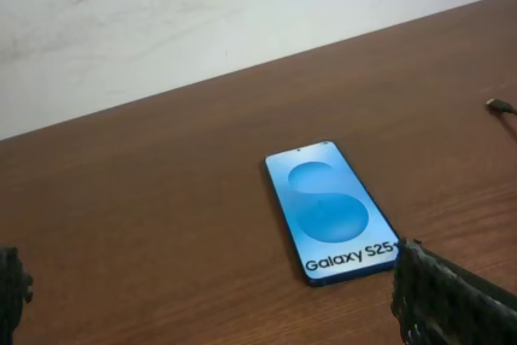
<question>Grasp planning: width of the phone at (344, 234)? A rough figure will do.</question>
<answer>~3 in.</answer>
